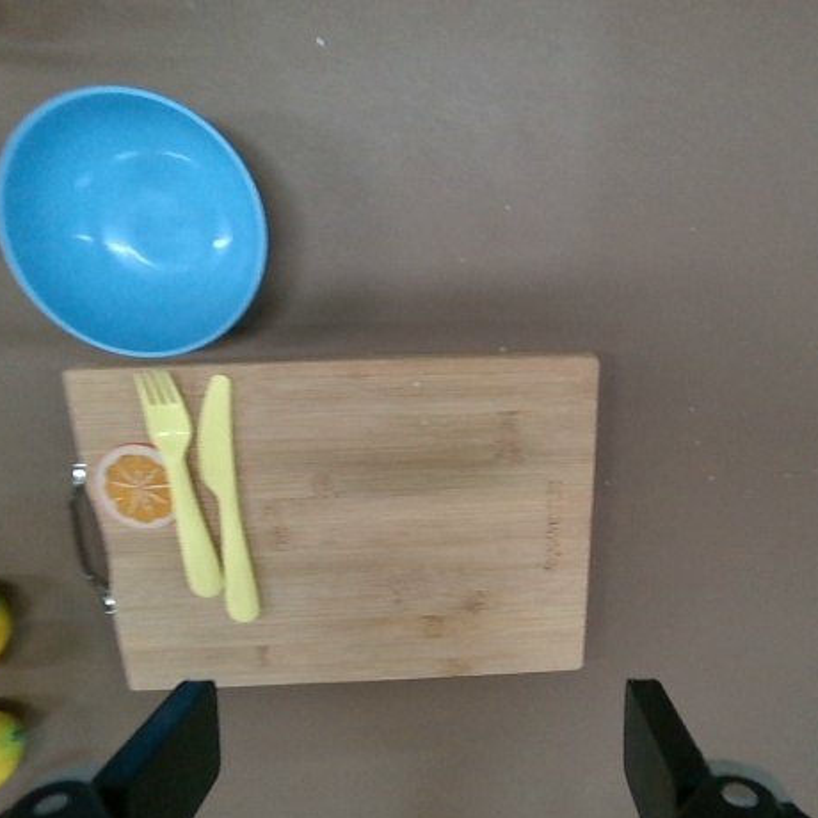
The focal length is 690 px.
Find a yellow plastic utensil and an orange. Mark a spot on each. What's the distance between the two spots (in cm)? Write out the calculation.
Yellow plastic utensil: at (162, 404), depth ≈ 42.1 cm
Orange: at (134, 497), depth ≈ 44.0 cm
Difference across the image ≈ 6.5 cm
Depth difference = 44.0 - 42.1 = 1.9 cm
Straight-line distance = sqrt(difference across the image^2 + depth difference^2) = sqrt(6.5^2 + 1.9^2) = 6.8 cm
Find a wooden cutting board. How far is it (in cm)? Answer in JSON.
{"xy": [415, 489], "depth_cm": 45.5}
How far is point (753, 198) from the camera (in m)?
0.42
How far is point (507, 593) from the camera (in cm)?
48.5
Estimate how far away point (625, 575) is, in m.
0.50
